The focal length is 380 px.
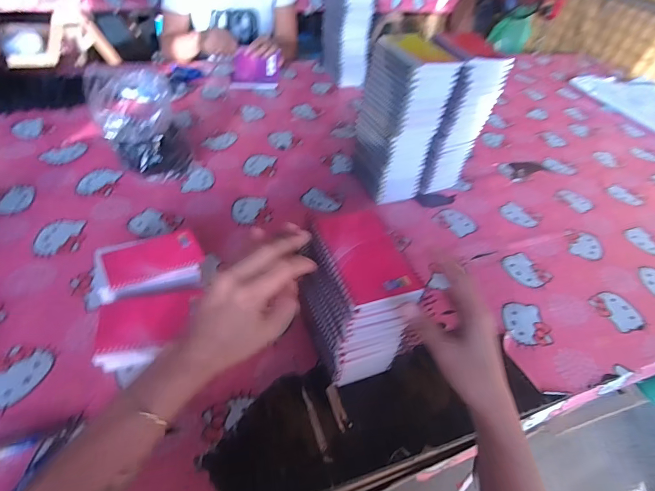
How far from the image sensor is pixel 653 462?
140.6 centimetres

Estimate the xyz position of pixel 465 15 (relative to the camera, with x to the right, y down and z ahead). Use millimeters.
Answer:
(875, -1462, 2430)

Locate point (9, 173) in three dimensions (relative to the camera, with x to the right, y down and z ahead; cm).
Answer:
(-62.9, -14.3, 76.5)

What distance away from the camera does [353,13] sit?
110.7 centimetres

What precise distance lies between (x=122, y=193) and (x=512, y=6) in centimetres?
226.3

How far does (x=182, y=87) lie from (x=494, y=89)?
2.694 ft

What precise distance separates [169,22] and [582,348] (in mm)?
1444

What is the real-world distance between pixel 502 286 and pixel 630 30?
1727mm

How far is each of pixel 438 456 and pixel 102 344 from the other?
0.431 metres

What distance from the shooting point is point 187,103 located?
3.441 ft

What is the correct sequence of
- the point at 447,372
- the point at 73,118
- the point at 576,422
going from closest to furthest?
the point at 447,372
the point at 73,118
the point at 576,422

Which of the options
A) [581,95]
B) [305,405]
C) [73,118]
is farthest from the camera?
[581,95]

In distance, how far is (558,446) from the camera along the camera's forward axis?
1.307 meters

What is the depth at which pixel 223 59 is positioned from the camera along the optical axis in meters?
1.201

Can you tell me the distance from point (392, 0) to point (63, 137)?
2.189m

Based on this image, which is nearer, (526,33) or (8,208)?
(8,208)

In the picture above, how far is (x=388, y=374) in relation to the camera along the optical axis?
529mm

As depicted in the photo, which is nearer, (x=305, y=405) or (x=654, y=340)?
(x=305, y=405)

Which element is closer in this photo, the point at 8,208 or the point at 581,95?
the point at 8,208

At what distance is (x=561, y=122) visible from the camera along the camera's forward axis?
3.908 feet

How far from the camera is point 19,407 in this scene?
0.455 m

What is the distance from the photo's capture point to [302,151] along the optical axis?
3.023 ft

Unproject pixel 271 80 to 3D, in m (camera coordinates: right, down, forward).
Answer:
(-0.171, -0.511, 1.188)
